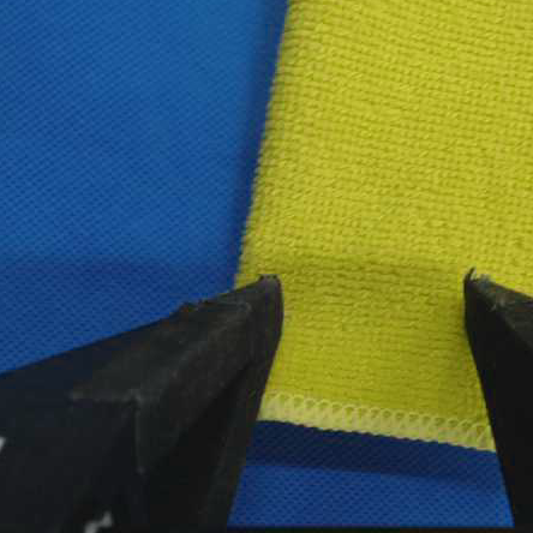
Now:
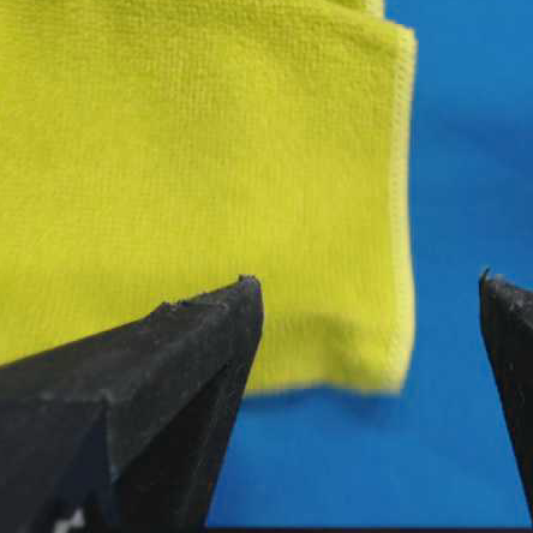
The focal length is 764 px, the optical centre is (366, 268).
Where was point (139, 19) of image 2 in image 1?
out of view
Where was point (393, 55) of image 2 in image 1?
out of view
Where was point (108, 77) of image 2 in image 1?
out of view
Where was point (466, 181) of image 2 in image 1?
out of view
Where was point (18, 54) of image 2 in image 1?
out of view
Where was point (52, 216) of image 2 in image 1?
out of view
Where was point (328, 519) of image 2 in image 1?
out of view
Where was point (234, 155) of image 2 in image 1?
out of view
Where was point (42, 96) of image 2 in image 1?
out of view
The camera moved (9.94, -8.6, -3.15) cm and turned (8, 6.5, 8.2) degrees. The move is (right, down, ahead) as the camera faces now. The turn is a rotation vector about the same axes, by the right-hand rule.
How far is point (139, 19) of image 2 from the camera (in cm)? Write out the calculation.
Same point in image 1: out of view, so can't triangulate
Estimated depth ~ 22.4 cm
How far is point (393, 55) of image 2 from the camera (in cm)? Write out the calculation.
Same point in image 1: out of view, so can't triangulate
Estimated depth ~ 23.8 cm
